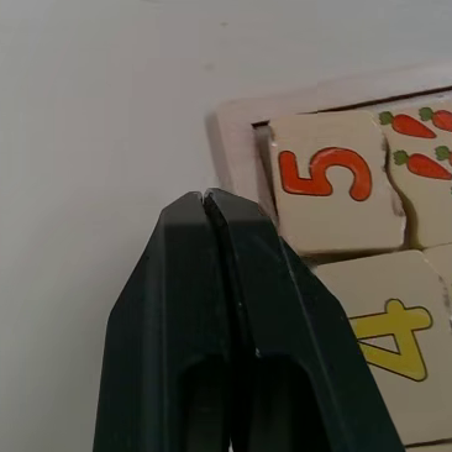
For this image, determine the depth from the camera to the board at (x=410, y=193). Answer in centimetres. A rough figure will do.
It's roughly 11 cm from the lens.

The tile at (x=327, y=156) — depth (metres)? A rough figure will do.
Somewhere near 0.12 m.

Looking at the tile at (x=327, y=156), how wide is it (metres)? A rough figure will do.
The tile at (x=327, y=156): about 0.03 m.

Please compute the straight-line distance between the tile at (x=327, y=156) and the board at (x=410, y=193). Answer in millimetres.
Roughly 21 mm.

